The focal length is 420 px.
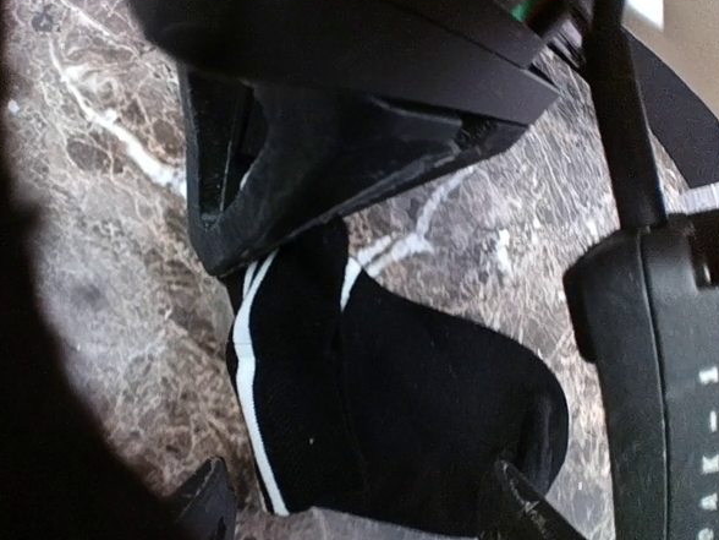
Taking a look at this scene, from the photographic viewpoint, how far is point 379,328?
0.131 metres

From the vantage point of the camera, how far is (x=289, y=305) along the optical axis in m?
0.100

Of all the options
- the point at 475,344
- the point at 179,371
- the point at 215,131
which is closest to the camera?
the point at 215,131

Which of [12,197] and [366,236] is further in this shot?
[366,236]

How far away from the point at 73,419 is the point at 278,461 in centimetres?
5.6

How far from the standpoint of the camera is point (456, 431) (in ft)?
0.462

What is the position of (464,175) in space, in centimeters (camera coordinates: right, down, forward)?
(4.0, -3.6, 15.5)

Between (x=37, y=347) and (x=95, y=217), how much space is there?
0.125 ft

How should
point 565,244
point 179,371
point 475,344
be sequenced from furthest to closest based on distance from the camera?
point 565,244 > point 475,344 > point 179,371

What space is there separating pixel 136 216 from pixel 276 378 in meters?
0.057

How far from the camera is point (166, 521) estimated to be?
6.6 centimetres

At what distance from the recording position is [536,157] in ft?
0.587

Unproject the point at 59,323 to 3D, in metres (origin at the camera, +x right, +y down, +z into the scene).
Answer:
(-0.078, 0.014, 0.089)

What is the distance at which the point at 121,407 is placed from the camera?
0.094m

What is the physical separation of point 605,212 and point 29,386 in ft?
0.864

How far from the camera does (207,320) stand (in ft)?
0.353

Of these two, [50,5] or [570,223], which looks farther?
[570,223]

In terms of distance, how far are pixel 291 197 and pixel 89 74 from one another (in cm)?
9.1

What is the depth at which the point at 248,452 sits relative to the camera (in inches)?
4.29

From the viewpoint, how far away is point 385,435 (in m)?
0.128

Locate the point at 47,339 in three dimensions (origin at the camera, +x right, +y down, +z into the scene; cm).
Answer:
(-8.1, 1.8, 8.6)

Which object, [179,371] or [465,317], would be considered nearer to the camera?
[179,371]
